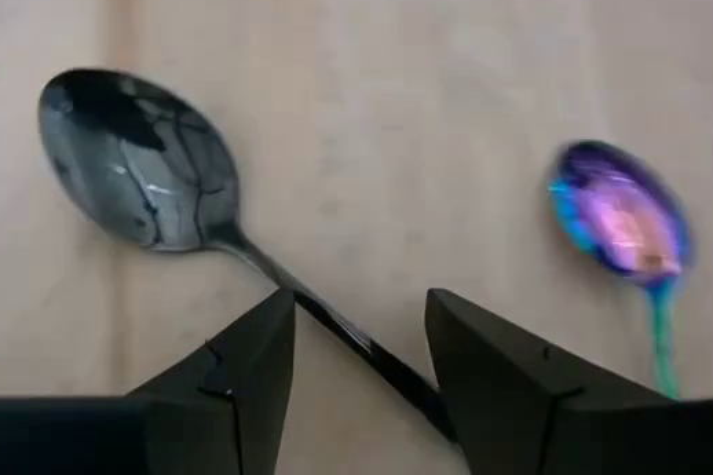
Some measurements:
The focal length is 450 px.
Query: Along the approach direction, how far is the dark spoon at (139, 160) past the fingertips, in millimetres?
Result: Measured along the approach axis, the fingertips are short of the dark spoon at (139, 160) by 11 millimetres.
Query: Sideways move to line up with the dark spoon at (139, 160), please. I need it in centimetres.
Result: To line the gripper up with the dark spoon at (139, 160), it needs to move 5.4 centimetres to the left.
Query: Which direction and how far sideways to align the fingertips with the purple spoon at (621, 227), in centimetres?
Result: The sideways correction needed to align the end effector with the purple spoon at (621, 227) is 6.5 centimetres to the right.
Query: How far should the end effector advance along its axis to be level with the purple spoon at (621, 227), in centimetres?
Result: For the fingertips to be even with the purple spoon at (621, 227), the arm must advance 0.7 centimetres.
